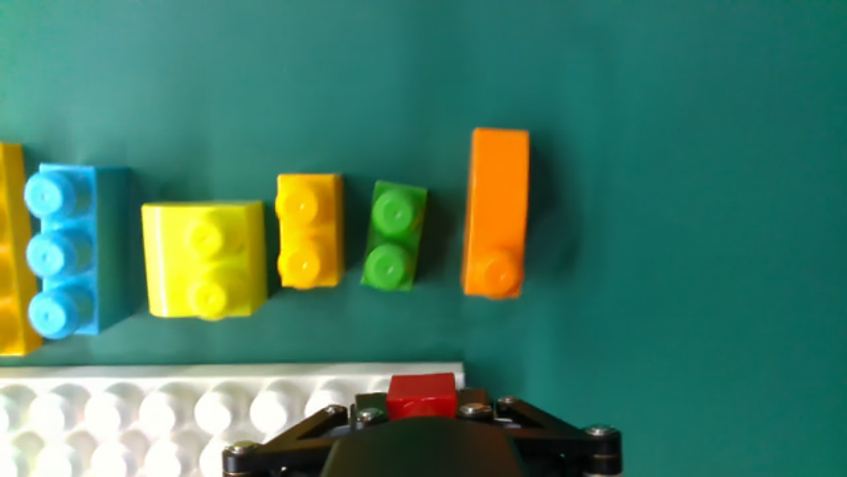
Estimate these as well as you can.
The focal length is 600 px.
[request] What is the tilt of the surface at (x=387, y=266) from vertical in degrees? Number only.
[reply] 85
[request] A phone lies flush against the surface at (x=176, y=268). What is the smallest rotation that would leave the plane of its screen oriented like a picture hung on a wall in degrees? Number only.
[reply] 81
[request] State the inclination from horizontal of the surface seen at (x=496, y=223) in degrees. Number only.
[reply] 11
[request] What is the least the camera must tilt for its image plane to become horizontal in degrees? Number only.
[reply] 8
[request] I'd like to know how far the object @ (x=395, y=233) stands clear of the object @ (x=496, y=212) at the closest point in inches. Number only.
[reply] 1
